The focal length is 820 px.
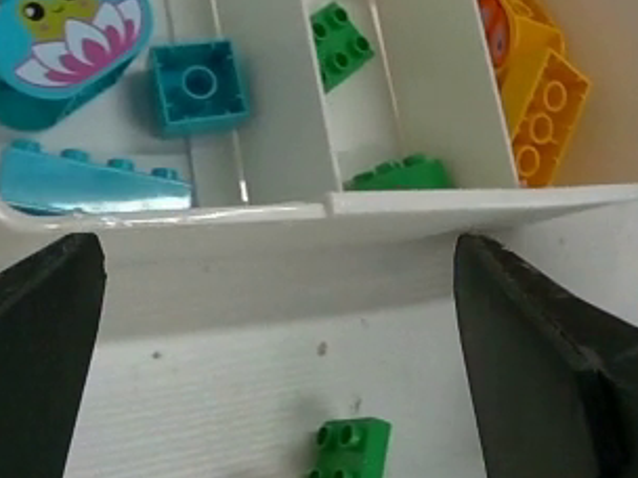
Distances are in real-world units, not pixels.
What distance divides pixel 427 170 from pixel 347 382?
92 mm

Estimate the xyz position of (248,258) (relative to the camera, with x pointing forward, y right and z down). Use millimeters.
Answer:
(326, -28, 7)

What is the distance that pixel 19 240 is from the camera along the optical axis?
0.202m

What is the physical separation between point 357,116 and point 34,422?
10.68 inches

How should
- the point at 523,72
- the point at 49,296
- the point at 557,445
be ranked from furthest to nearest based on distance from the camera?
the point at 523,72 > the point at 49,296 > the point at 557,445

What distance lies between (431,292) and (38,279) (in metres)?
0.269

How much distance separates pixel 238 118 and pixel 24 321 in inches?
8.02

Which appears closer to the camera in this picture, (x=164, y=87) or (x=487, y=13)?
(x=164, y=87)

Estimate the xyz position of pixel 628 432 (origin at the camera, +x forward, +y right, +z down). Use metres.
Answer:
(0.075, 0.028, 0.017)

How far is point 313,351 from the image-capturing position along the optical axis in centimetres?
33.1

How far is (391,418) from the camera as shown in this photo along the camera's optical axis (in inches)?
13.55

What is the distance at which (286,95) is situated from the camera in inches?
11.54

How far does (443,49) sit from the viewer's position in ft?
1.136

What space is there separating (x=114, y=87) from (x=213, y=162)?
4.7 centimetres

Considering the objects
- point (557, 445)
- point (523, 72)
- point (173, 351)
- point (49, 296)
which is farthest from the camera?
point (523, 72)

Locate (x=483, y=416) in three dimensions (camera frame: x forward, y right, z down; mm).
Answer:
(134, 26, 28)

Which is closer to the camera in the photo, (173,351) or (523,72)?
(173,351)

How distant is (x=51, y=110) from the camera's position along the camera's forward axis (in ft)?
0.893

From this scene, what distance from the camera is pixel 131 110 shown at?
1.019ft

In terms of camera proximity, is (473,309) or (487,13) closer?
(473,309)

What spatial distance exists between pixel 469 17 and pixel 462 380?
0.158 metres

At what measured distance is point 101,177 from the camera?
0.866 ft

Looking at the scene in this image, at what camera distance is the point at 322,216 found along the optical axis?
23.9 centimetres
